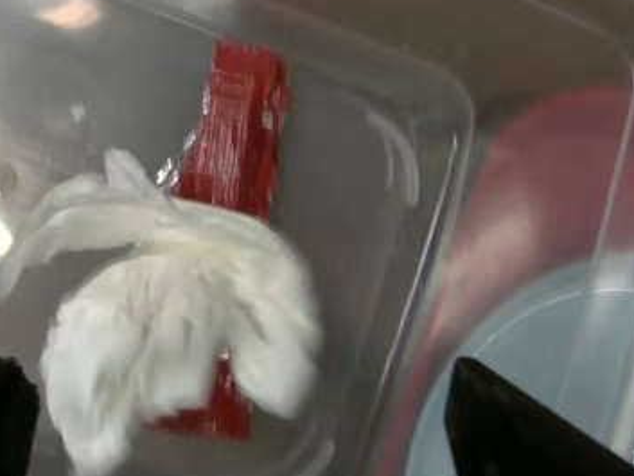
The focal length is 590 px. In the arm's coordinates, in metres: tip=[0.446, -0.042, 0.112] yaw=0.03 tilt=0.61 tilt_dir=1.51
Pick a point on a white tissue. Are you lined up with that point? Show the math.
White tissue: pixel (207, 293)
Spot straight below the gripper: (220, 328)
Error right in the picture ≈ -0.004 m
Error up in the picture ≈ 0.011 m
Picture right, in the arm's axes = (cos(yaw), sin(yaw)) = (cos(0.03), sin(0.03)) = (1.000, 0.030)
Picture up, in the arm's axes = (-sin(yaw), cos(yaw)) = (-0.030, 1.000)
Move = error right · picture right + error up · picture up = -0.004 · (1.000, 0.030) + 0.011 · (-0.030, 1.000) = (-0.004, 0.011) m
Target = tip + move = (0.446, -0.042) + (-0.004, 0.011) = (0.442, -0.031) m
Length of the move = √((-0.004)² + 0.011²) = 0.012 m
Lined up (within 0.02 m)? 0.012 < 0.02, so yes
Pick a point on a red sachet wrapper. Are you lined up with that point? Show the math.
Red sachet wrapper: pixel (227, 178)
Spot straight below the gripper: (220, 328)
Error right in the picture ≈ 0.001 m
Error up in the picture ≈ 0.049 m
Picture right, in the arm's axes = (cos(yaw), sin(yaw)) = (cos(0.03), sin(0.03)) = (1.000, 0.030)
Picture up, in the arm's axes = (-sin(yaw), cos(yaw)) = (-0.030, 1.000)
Move = error right · picture right + error up · picture up = 0.001 · (1.000, 0.030) + 0.049 · (-0.030, 1.000) = (0.000, 0.049) m
Target = tip + move = (0.446, -0.042) + (0.000, 0.049) = (0.446, 0.007) m
Length of the move = √(0.000² + 0.049²) = 0.049 m
Lined up (within 0.02 m)? 0.049 ≥ 0.02, so no
